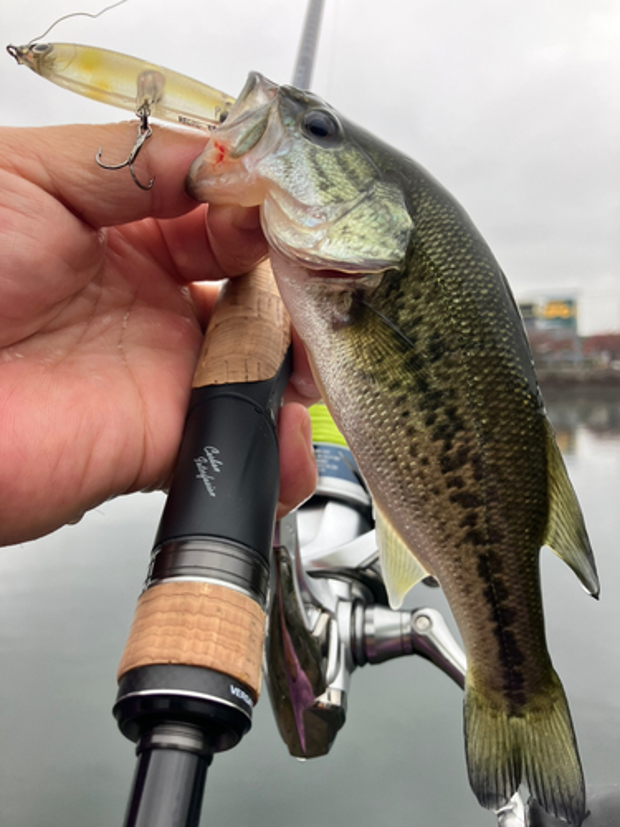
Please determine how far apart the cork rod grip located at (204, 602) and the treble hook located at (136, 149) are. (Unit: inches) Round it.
Estimated: 4 inches.
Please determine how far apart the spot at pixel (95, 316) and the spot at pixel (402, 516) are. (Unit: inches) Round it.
Estimated: 4 inches.
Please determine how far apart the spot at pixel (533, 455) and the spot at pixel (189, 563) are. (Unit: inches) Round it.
Estimated: 3 inches.
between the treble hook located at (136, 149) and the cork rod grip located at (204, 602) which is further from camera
The treble hook is deeper.
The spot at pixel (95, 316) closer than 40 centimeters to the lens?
yes
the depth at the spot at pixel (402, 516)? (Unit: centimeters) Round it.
About 20 centimeters.
